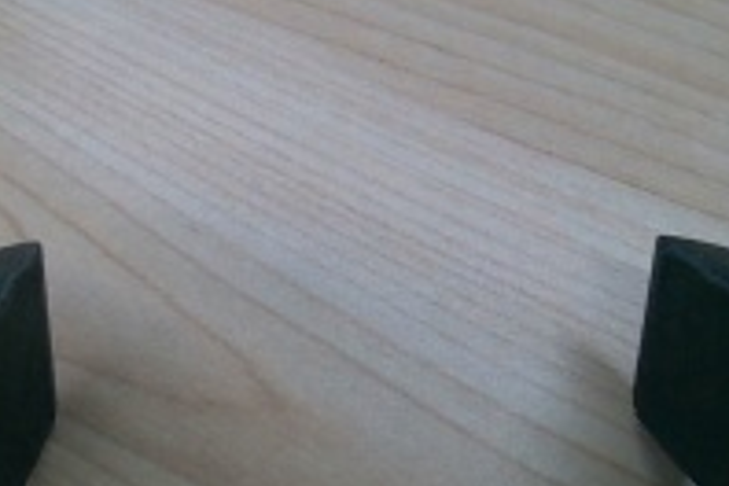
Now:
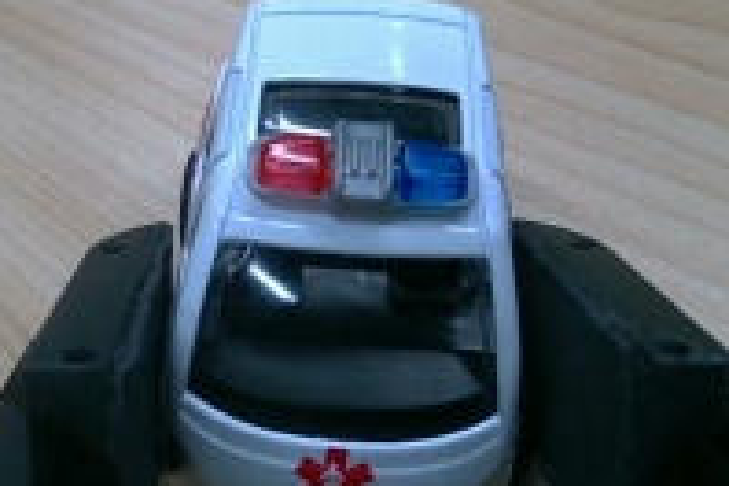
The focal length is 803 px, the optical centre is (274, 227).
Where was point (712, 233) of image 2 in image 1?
out of view
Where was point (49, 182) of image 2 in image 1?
out of view
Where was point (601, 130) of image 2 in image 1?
out of view
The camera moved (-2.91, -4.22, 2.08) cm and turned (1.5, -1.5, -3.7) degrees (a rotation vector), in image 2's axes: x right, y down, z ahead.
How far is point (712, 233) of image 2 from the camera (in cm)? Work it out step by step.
Match in image 1: out of view, so can't triangulate
Estimated depth ~ 12.4 cm
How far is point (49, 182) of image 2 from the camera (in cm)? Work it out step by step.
Match in image 1: out of view, so can't triangulate
Estimated depth ~ 12.9 cm
